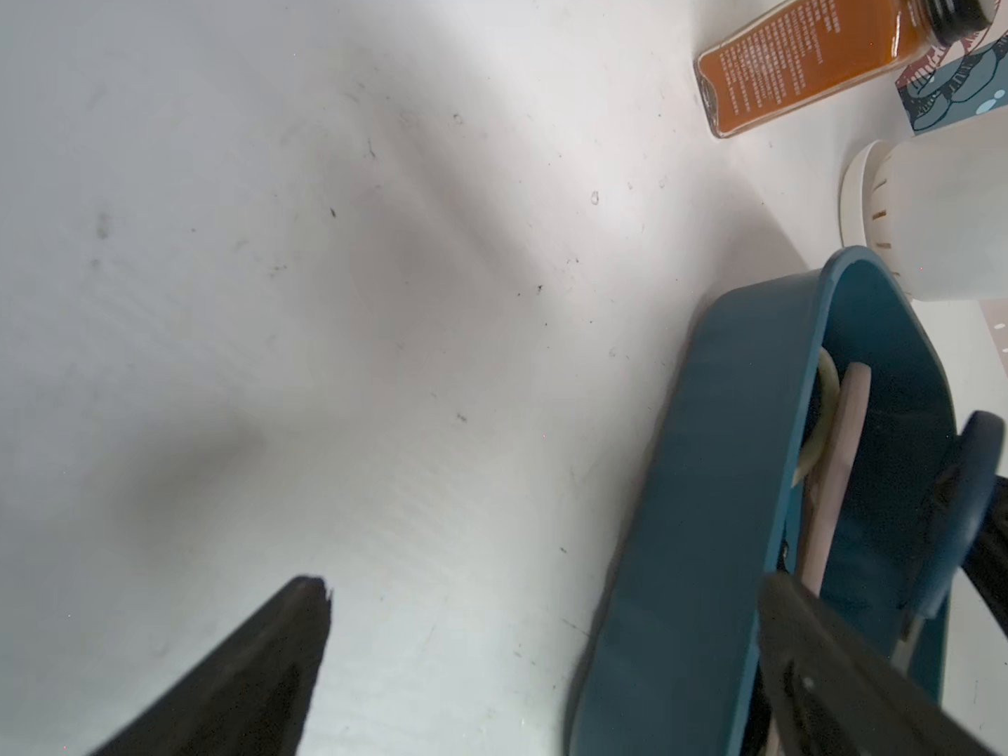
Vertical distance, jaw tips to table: 6.2 centimeters
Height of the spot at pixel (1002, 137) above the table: 8.7 centimeters
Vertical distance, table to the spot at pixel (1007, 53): 6.4 centimeters
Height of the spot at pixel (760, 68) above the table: 3.3 centimeters
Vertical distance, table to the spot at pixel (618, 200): 0.0 centimeters
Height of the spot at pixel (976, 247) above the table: 7.1 centimeters
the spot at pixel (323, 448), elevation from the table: 0.0 centimeters
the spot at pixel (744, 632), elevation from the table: 6.4 centimeters
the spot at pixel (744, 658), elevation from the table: 6.6 centimeters
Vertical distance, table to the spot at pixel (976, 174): 7.5 centimeters
